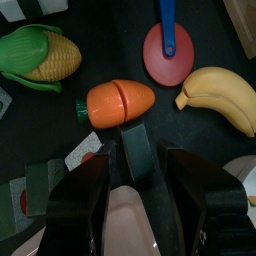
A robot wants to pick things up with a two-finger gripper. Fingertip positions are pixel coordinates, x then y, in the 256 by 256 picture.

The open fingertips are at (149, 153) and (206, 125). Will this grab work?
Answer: No

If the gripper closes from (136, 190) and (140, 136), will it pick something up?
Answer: No

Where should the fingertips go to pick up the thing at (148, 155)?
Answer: [[116, 160], [156, 142]]

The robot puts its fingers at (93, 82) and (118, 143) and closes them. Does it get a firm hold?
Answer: No

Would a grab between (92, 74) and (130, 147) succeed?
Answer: No

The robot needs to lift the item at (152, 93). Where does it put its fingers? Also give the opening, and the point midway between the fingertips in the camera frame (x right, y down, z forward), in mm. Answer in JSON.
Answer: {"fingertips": [[91, 171], [111, 76]], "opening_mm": 82, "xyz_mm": [-29, -8, 174]}

